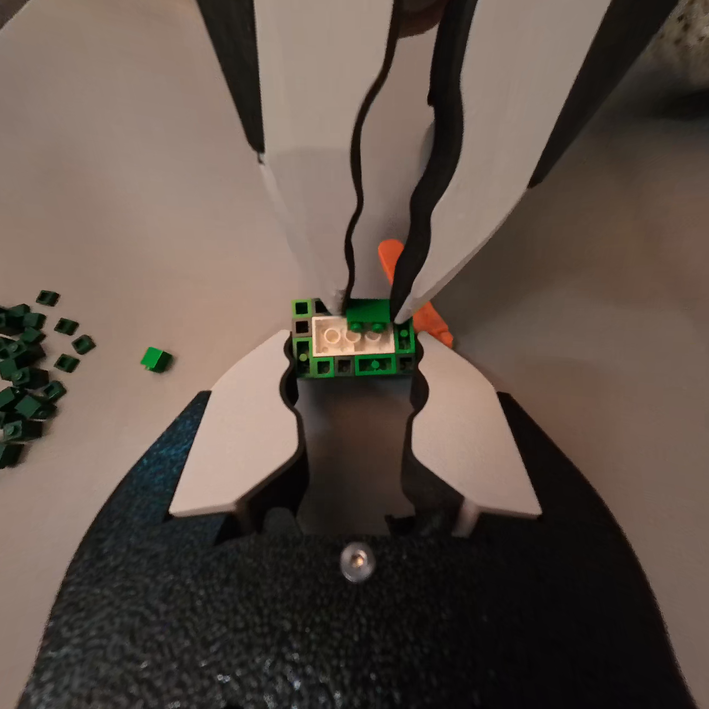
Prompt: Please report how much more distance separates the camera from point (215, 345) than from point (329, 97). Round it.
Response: 10 centimeters.

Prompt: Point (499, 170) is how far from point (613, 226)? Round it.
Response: 17 centimeters.

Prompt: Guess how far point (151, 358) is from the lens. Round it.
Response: 15 centimeters.

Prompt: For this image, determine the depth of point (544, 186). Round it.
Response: 19 centimeters.

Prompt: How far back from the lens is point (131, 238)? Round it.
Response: 18 centimeters.

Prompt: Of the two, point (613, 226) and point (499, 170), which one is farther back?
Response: Point (613, 226).

